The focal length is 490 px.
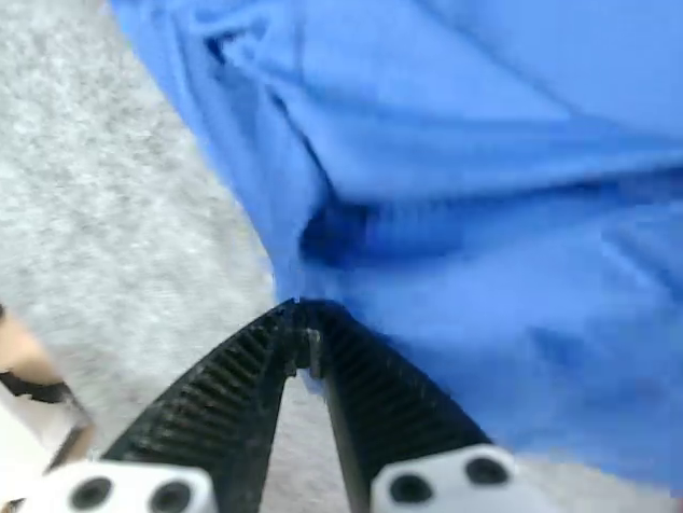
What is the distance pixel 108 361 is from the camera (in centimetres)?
18.0

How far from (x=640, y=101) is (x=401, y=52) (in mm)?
52

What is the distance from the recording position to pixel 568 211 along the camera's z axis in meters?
0.120

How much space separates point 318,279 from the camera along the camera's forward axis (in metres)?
0.137

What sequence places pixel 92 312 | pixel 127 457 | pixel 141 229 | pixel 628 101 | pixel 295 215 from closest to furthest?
1. pixel 127 457
2. pixel 628 101
3. pixel 295 215
4. pixel 141 229
5. pixel 92 312

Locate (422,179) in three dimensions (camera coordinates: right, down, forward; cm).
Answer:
(2.0, -1.9, 11.8)

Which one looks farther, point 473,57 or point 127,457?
point 473,57

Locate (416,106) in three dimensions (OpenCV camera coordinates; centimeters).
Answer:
(1.7, -3.5, 11.3)

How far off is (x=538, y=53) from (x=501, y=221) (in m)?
0.040

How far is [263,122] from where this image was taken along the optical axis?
121 mm

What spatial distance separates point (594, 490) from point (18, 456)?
0.202 m

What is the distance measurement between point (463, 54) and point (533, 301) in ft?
0.215

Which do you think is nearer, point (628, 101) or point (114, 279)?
point (628, 101)

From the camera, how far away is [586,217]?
0.120 metres

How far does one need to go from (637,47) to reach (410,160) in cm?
5.1

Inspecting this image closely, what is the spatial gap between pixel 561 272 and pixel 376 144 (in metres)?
0.058

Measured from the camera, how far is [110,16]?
117 mm

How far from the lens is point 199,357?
17.2 centimetres

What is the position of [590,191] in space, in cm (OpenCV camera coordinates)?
(5.9, -1.6, 11.7)

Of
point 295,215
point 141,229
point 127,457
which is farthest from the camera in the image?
point 141,229

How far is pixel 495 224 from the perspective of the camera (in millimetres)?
125

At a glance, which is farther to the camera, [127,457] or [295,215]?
[295,215]

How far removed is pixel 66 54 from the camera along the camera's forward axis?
0.123m
